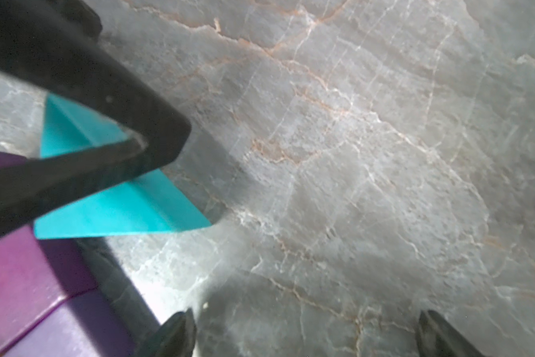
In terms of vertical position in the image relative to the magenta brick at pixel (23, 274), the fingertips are further down.
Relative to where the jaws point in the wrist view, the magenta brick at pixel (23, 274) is 1.8 centimeters up.
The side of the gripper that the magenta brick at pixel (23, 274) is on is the left.
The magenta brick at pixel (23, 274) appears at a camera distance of 9.1 centimeters.
